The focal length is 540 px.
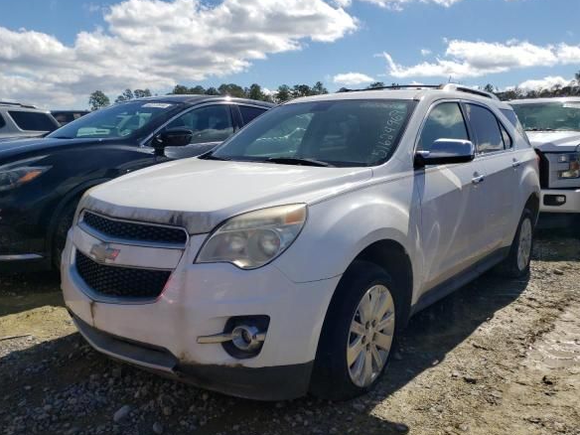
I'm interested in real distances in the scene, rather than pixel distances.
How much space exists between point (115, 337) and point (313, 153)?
1.67 m

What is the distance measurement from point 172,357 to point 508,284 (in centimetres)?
374

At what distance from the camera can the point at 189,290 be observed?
242cm

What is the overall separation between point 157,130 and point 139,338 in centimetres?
314

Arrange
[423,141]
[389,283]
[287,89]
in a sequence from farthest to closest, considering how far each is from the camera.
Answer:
[287,89] > [423,141] > [389,283]

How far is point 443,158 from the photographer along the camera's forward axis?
3358 mm

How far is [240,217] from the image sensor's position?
8.28ft

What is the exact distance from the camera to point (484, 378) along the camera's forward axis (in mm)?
3276

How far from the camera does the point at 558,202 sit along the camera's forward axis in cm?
662

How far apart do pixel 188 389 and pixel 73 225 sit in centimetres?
118

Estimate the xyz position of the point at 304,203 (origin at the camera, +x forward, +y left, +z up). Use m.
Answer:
(2.65, -0.07, 0.07)

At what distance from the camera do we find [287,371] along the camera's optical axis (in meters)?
2.50

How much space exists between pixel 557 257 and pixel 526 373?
3.24 m

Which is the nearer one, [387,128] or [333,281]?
[333,281]

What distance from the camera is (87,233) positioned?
9.78ft

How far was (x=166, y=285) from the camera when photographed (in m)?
2.48

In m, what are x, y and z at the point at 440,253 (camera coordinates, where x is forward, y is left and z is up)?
(3.59, -1.00, -0.24)

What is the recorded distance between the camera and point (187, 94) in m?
6.12

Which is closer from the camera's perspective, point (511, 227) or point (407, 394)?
point (407, 394)

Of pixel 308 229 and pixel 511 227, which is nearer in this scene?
pixel 308 229

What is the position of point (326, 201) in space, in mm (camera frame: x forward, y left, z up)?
(2740, -183, 83)

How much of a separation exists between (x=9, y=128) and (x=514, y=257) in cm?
934

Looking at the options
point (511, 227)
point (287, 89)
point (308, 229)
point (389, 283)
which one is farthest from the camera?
point (287, 89)
